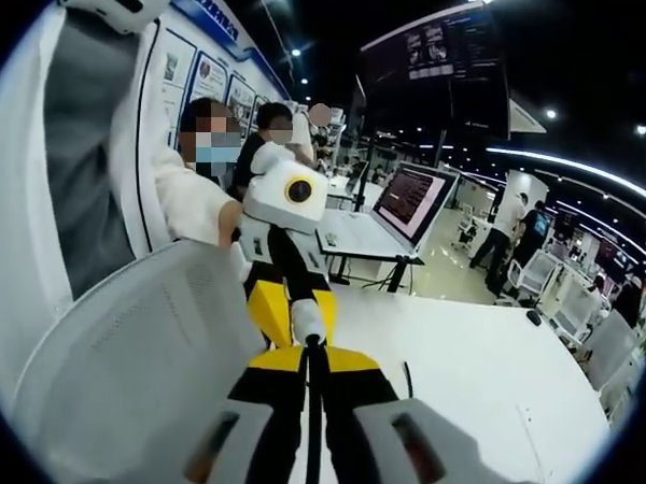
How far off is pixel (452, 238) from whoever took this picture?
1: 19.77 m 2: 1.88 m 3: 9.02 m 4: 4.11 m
4
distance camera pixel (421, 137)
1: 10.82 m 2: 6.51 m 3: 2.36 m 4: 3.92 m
4
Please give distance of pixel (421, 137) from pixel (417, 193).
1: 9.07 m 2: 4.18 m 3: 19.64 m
2
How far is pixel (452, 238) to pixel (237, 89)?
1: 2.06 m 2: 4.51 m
2
